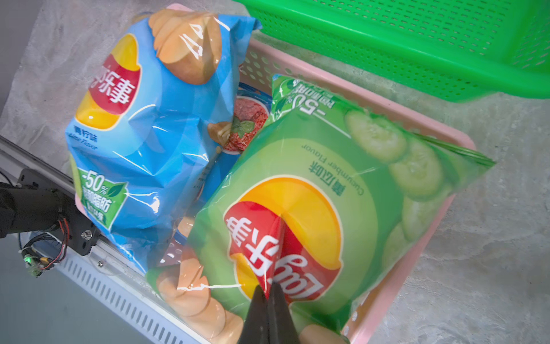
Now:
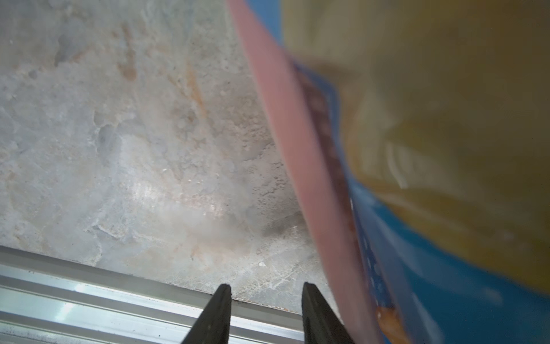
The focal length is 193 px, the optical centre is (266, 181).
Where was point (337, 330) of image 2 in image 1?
on the gripper
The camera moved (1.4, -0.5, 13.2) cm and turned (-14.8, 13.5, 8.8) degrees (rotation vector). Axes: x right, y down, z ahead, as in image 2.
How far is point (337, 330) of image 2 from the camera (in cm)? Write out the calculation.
In image 1: it moves with the camera, so can't triangulate
Depth ≈ 6.5 cm
